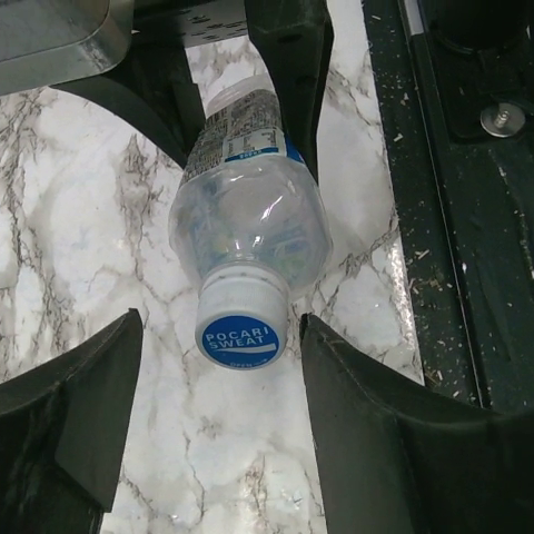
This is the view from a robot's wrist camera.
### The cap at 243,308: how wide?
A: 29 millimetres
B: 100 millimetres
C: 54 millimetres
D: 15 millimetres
A

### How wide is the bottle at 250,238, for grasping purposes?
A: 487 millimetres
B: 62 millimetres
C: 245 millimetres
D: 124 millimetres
B

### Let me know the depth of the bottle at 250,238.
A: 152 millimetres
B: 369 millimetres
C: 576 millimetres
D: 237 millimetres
A

